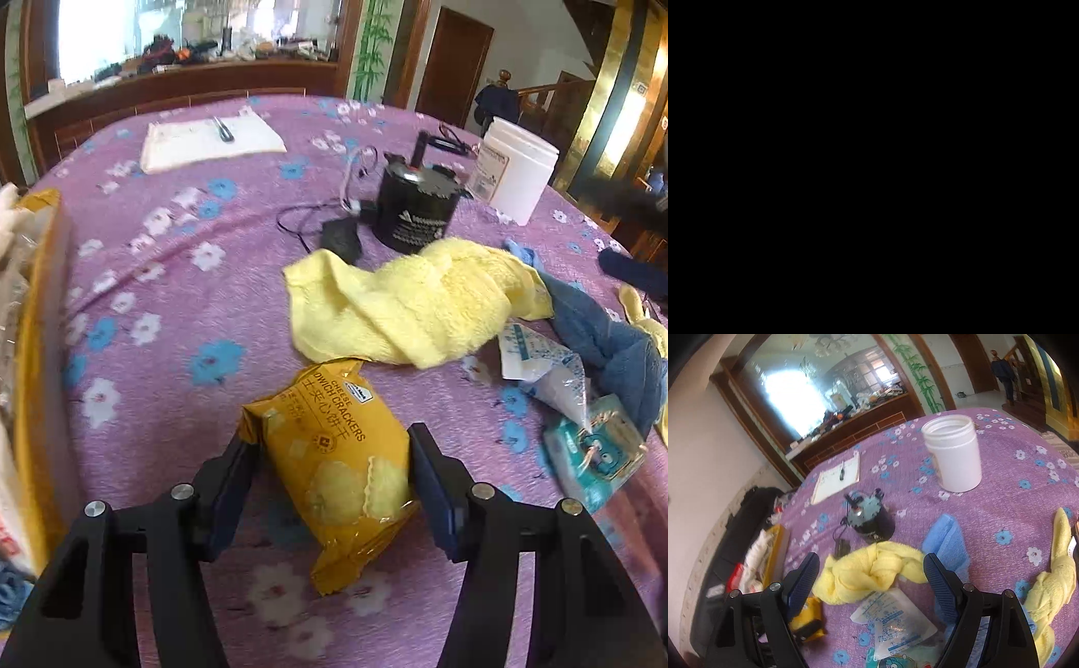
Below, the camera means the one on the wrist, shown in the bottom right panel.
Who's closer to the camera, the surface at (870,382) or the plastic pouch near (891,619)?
The plastic pouch near (891,619)
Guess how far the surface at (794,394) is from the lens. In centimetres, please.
104.2 cm
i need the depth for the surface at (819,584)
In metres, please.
0.184 m
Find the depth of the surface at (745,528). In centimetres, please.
103.5 cm
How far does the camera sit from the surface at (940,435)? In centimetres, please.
18.0 cm
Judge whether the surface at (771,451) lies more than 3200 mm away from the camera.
No
